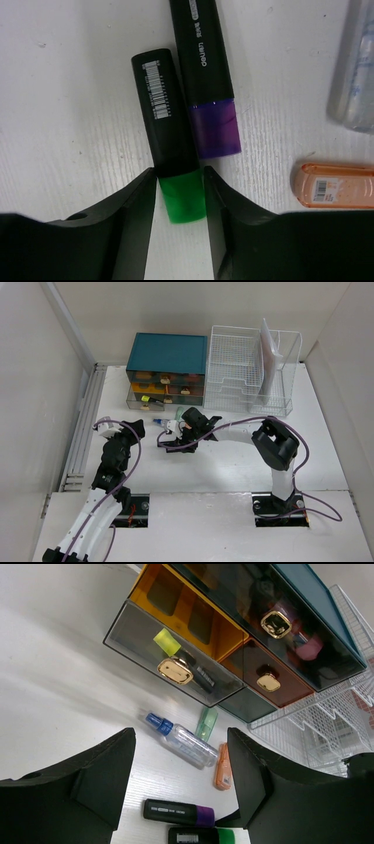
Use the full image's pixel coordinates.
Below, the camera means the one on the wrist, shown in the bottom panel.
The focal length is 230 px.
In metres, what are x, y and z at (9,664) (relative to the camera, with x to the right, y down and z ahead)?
(-0.206, -0.049, 0.260)

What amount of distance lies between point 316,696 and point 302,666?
0.248 feet

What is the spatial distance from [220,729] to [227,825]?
174 mm

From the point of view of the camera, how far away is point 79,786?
7.6 cm

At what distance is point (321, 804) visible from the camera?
49 mm

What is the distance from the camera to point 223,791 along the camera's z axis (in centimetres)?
37.6

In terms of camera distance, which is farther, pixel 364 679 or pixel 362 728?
pixel 362 728

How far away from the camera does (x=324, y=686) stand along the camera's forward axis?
0.372 metres

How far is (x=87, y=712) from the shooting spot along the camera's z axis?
293 millimetres

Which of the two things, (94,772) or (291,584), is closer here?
(94,772)

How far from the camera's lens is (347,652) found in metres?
0.318

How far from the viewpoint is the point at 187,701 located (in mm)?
414

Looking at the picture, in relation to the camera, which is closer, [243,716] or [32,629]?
[32,629]

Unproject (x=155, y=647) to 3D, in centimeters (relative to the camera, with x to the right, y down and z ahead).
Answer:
(-5.2, -9.4, 36.1)

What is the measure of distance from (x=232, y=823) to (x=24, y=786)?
0.983 feet

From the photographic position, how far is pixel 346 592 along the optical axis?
0.529 metres

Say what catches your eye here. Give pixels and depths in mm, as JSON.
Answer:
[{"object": "yellow-capped marker", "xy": [167, 643], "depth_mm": 290}]

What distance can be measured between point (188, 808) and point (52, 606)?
345mm
